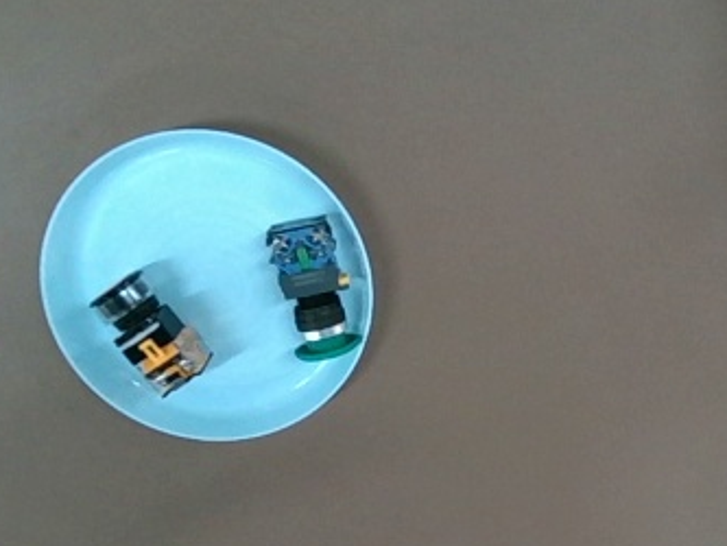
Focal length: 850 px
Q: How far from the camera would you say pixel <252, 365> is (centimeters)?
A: 52.7 cm
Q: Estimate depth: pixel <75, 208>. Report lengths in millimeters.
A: 494 mm
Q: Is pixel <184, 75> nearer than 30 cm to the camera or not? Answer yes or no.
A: No
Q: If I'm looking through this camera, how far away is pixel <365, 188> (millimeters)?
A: 500 mm
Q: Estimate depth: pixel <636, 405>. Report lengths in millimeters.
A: 533 mm
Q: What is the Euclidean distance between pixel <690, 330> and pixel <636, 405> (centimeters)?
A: 6.0 cm
